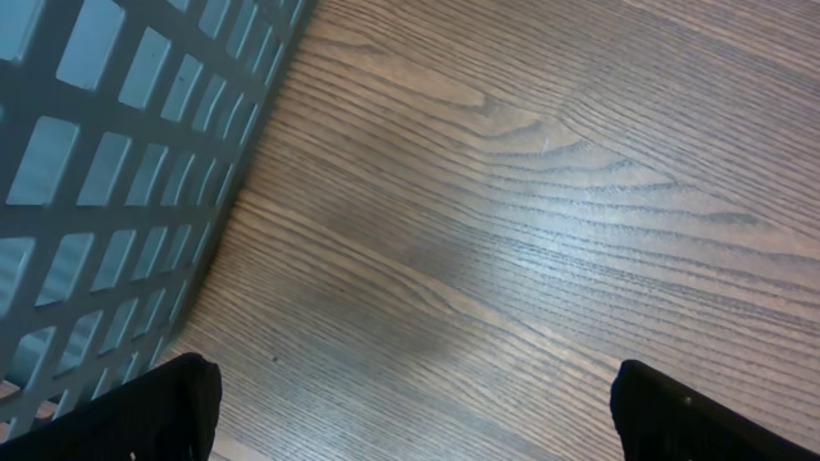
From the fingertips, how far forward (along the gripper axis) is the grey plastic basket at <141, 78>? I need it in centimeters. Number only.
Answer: 7.5
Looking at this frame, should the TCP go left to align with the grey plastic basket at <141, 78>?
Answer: Yes.
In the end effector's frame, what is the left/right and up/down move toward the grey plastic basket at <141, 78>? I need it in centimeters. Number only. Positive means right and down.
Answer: (-8.9, -5.8)
